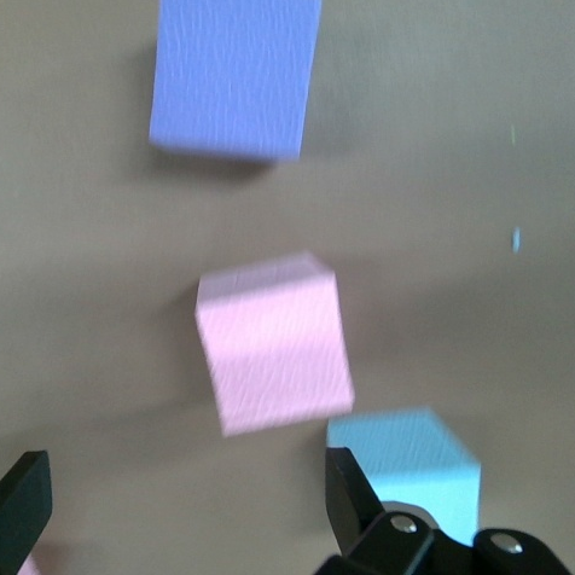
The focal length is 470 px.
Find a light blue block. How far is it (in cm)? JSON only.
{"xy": [233, 68], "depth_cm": 17.4}
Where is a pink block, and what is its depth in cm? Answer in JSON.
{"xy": [268, 315], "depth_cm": 19.4}
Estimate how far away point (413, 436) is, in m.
0.26
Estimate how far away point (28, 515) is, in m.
0.13
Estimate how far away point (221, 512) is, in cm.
28.9
